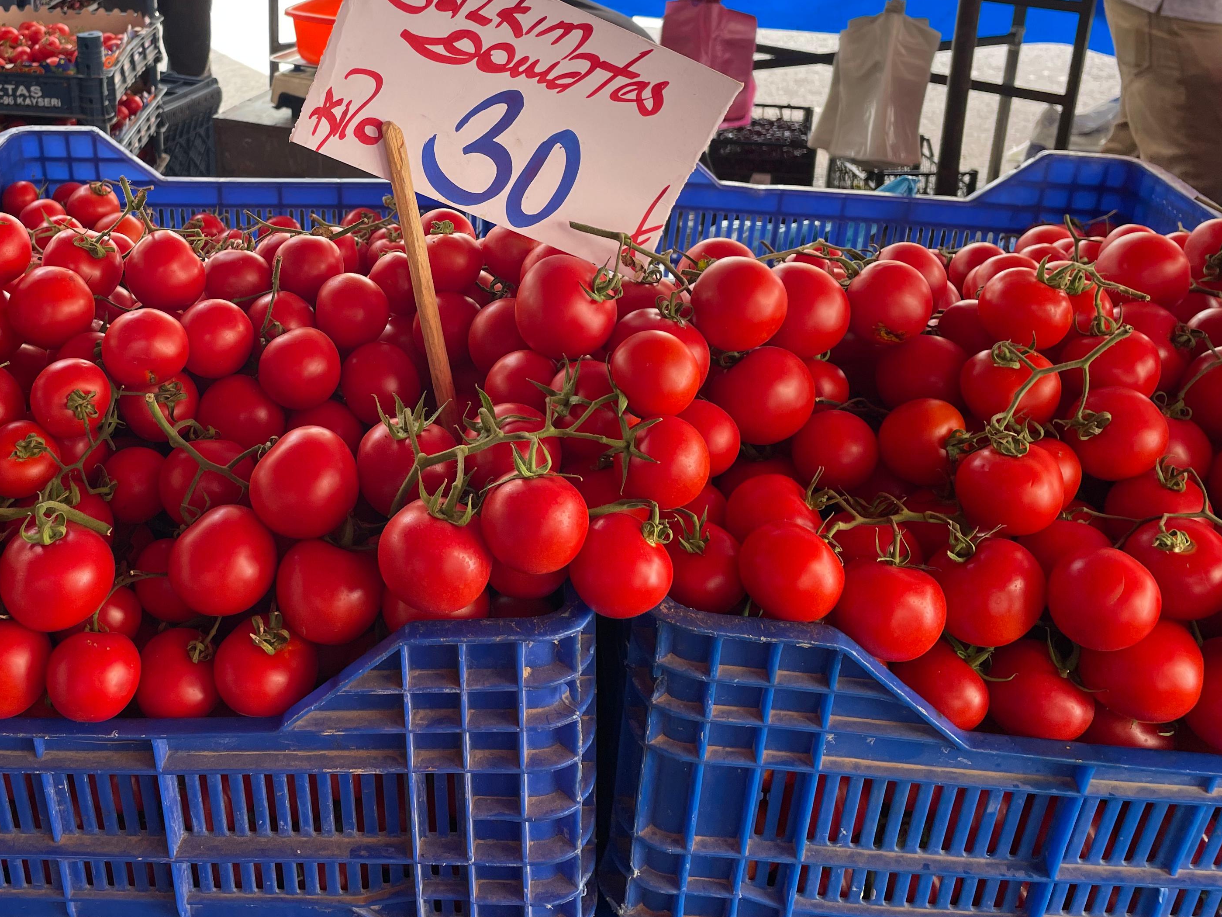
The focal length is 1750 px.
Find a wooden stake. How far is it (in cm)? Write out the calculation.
Location: (417, 265)
Edge pixels: (389, 124), (446, 406)
Size in pixels = √((446 − 389)² + (406 − 124)²) = 288 px
Actual size ≈ 23.0 cm
Depth = focal length × actual size ÷ size in pixels = 1750 × 23.0 ÷ 288 = 139.8 cm
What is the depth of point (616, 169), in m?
1.428
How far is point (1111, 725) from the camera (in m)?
1.304
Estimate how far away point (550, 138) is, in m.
1.421
